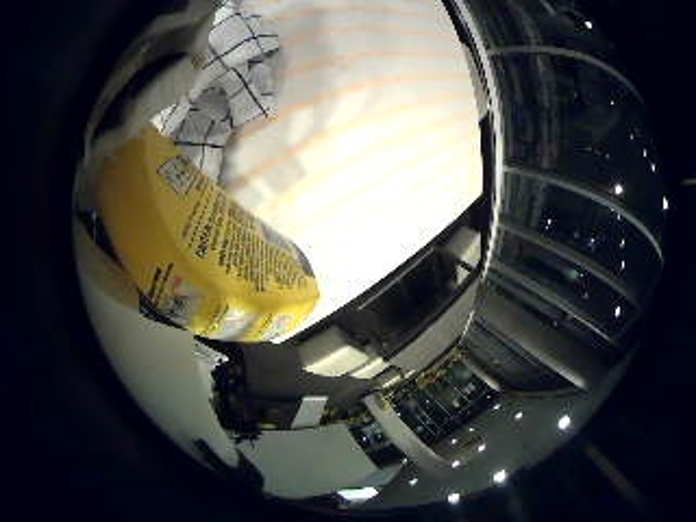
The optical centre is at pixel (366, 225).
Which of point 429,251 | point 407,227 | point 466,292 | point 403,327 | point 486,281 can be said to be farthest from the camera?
point 486,281

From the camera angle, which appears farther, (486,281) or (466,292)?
(486,281)

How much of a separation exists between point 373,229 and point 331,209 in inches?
4.64

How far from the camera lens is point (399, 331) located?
6.752 feet

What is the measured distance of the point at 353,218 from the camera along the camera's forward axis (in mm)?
358

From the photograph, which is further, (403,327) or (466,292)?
(403,327)

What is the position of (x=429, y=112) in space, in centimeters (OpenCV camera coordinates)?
(15.7, -27.2, 36.7)

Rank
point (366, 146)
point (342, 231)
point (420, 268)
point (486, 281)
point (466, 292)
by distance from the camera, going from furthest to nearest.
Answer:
point (486, 281) > point (420, 268) > point (466, 292) > point (342, 231) > point (366, 146)

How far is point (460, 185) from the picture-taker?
527mm

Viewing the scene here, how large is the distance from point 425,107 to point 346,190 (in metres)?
0.291

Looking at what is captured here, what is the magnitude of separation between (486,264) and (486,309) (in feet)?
3.728

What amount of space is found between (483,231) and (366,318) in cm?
225.0

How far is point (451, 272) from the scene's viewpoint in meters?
2.145

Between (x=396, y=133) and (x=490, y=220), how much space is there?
2.198 meters

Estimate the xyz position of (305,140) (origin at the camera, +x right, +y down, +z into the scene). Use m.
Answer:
(-0.110, -0.133, 0.259)

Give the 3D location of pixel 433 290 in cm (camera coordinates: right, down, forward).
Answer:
(90.3, 102.2, 208.8)

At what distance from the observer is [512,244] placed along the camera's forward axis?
2866 mm

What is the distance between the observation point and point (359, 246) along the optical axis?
0.392m

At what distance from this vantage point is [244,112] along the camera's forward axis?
17.3 cm

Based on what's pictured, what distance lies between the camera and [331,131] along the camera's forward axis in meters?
0.276

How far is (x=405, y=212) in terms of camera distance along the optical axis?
0.432 metres

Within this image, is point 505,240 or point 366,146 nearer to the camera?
point 366,146

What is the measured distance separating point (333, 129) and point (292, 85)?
109mm
